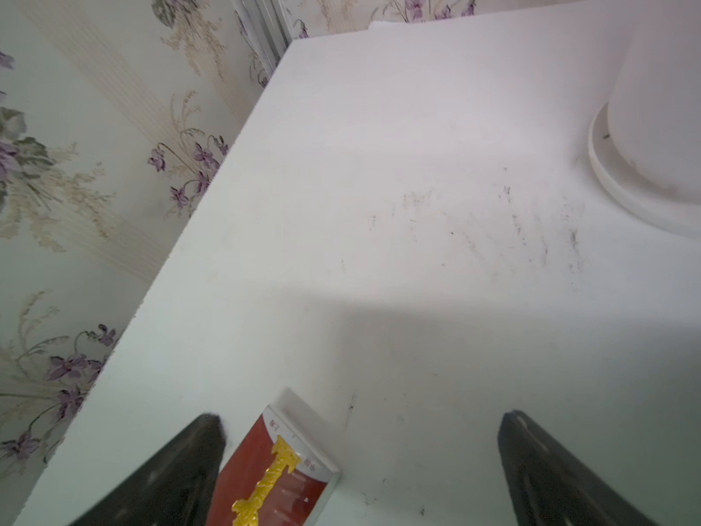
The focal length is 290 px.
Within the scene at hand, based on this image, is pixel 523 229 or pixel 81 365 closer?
pixel 523 229

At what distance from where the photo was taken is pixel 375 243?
0.204 meters

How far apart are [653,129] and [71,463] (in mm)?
369

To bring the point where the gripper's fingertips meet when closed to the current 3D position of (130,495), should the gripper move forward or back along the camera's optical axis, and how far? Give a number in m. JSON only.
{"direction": "back", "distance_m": 0.031}

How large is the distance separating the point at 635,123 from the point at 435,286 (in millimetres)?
124

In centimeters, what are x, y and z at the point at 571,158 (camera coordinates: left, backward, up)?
(-14.9, -18.9, 6.5)

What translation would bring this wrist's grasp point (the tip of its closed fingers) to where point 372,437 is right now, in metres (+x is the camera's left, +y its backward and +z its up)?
(-0.007, -0.053, -0.033)

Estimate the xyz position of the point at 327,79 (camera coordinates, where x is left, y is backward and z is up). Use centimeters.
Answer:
(2.5, -32.5, 19.0)

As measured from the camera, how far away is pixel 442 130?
9.29 inches

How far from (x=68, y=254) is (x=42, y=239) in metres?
0.018

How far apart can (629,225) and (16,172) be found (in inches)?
15.97

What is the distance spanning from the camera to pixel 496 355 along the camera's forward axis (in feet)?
0.491

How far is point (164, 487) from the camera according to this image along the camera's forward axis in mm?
71

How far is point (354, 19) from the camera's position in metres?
0.374

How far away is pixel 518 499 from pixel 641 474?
7.6cm

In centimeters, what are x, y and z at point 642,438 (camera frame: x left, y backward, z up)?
(-12.4, -11.9, -6.9)

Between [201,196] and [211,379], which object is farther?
[201,196]

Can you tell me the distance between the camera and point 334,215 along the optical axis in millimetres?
227

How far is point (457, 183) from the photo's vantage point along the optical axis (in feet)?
0.680

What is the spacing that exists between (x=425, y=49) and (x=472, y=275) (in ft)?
0.824

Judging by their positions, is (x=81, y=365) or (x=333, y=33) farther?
(x=333, y=33)

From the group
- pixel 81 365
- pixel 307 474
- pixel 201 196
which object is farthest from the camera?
pixel 201 196

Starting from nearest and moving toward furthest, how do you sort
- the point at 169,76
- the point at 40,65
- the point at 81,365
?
the point at 40,65 → the point at 81,365 → the point at 169,76

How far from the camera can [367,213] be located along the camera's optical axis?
21.8cm

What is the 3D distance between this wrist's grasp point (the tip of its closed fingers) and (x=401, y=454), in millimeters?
63

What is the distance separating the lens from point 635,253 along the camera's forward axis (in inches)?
5.97

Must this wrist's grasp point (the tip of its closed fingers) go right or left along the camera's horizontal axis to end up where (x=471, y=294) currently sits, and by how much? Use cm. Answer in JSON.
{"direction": "right", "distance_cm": 6.6}
